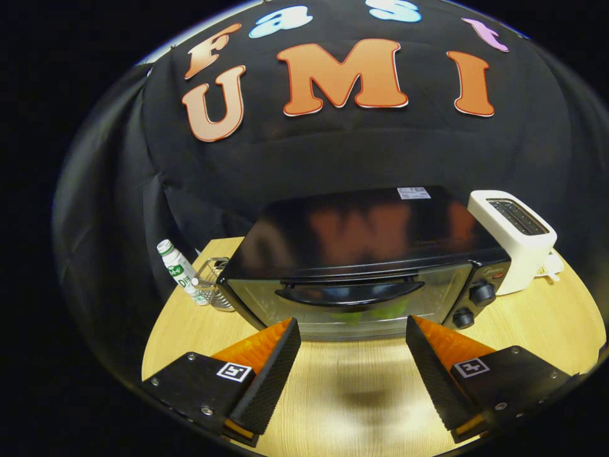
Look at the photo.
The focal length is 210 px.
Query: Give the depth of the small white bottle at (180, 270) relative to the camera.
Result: 35.8 centimetres, roughly.
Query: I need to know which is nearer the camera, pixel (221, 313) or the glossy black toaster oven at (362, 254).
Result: The glossy black toaster oven at (362, 254) is in front.
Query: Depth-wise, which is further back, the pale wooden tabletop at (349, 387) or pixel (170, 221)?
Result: Pixel (170, 221) is deeper.
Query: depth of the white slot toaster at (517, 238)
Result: Its depth is about 18.7 centimetres.
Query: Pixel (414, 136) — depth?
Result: I'd estimate 47.8 centimetres.
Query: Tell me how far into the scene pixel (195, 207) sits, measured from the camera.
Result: 81.6 centimetres or so.
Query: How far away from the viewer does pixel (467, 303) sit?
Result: The depth is 17.4 centimetres.
